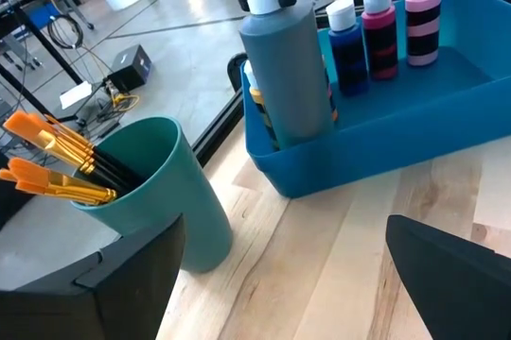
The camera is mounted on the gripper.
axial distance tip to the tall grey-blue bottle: 4.6 inches.
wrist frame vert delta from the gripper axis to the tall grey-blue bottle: 2.0 inches up.
